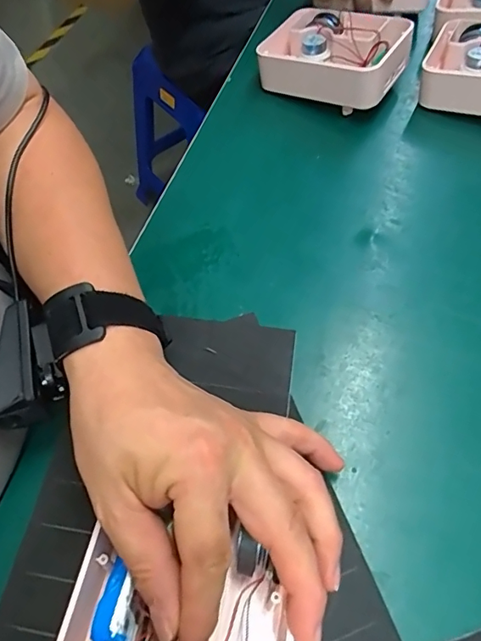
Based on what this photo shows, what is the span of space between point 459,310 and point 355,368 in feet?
0.30

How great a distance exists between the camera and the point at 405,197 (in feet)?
1.33

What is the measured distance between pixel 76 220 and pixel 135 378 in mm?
110

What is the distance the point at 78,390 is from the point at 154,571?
87mm

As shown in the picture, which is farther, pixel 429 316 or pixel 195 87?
pixel 195 87

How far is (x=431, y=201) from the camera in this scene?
1.316 ft

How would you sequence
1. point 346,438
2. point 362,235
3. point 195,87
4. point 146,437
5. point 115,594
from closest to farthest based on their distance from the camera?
point 146,437 → point 115,594 → point 346,438 → point 362,235 → point 195,87

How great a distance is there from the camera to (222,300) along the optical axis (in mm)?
361

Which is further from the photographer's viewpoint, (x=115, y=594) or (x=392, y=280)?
(x=392, y=280)

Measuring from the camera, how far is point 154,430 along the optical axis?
0.706 feet

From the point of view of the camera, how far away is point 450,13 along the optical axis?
1.564ft

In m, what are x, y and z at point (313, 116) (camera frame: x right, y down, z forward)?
(0.073, -0.206, 0.477)

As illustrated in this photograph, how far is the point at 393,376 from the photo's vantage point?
32.8 cm

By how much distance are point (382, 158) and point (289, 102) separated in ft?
0.39

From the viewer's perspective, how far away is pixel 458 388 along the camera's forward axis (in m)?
0.32

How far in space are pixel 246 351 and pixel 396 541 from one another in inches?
5.61

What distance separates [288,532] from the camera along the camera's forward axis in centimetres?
21.7

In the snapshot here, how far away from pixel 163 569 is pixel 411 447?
6.54 inches

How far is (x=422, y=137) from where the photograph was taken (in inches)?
17.81

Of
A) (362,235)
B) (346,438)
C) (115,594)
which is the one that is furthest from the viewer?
(362,235)

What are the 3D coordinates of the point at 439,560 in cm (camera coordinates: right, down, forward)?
(10.7, 12.8, 27.4)

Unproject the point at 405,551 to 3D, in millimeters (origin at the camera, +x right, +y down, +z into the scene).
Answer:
(90, 125, 277)
